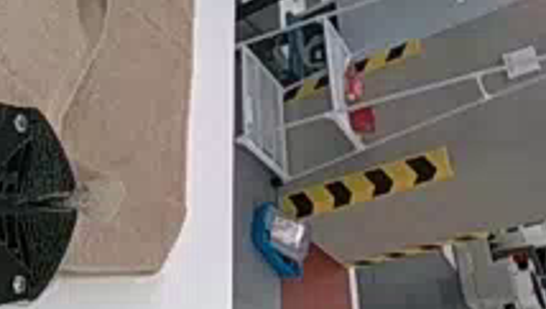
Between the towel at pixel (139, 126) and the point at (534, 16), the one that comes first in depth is the towel at pixel (139, 126).
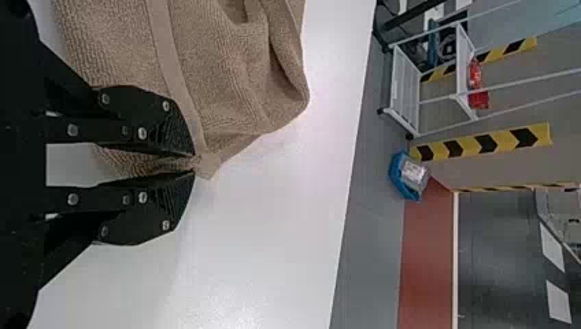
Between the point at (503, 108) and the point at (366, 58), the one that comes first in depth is the point at (366, 58).
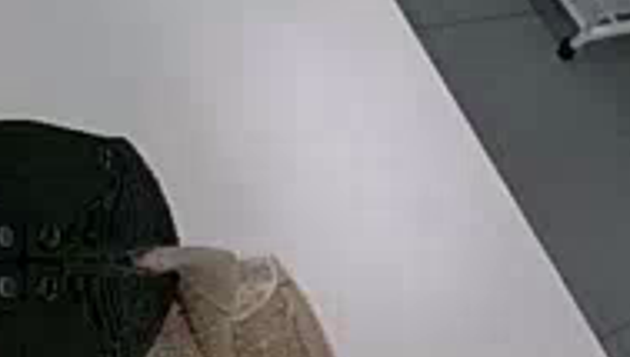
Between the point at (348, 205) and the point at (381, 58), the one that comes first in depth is the point at (348, 205).
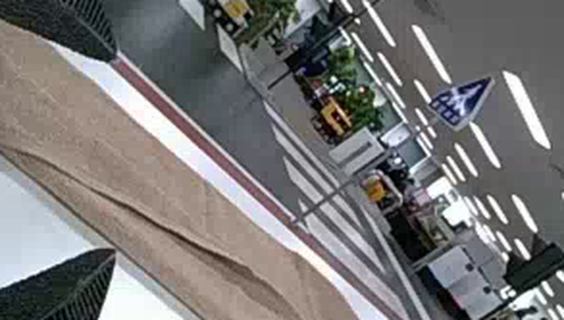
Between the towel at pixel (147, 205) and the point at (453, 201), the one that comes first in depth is the towel at pixel (147, 205).
